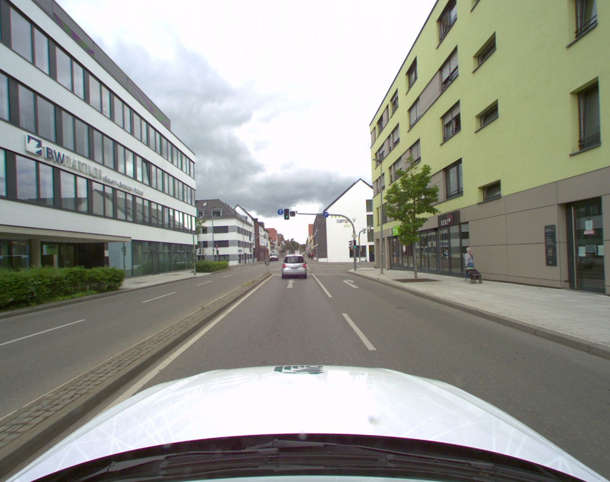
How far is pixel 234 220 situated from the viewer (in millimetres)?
57816

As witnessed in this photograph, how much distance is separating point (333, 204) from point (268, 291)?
4802 cm

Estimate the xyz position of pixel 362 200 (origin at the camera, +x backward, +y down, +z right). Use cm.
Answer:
(-5904, -772, 1112)

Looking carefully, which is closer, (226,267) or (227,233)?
(226,267)

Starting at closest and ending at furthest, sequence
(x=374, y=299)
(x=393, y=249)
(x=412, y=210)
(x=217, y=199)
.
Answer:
(x=374, y=299) < (x=412, y=210) < (x=393, y=249) < (x=217, y=199)

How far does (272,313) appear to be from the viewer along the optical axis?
7664 mm

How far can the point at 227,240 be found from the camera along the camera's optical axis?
57580mm

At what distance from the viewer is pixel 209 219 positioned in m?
57.7

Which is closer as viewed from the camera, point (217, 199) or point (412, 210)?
point (412, 210)

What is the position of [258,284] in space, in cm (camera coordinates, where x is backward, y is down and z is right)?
(-1501, 218, -238)

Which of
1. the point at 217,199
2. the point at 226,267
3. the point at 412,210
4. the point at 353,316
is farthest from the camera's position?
the point at 217,199

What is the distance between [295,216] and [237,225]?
32382 millimetres

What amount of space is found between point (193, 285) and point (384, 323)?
13.1m

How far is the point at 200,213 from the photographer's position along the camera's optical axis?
189ft

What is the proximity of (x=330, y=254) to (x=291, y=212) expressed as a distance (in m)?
30.5

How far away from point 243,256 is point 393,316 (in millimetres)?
59069

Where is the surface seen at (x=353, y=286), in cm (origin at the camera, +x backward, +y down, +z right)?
(-1428, 212, 232)

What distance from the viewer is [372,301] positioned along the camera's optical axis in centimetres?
941

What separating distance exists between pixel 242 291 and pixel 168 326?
17.9 feet

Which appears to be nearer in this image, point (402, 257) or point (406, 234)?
point (406, 234)

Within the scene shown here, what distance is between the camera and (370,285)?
14777mm

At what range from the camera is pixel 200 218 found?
188 ft

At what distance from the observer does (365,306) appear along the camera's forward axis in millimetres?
8633
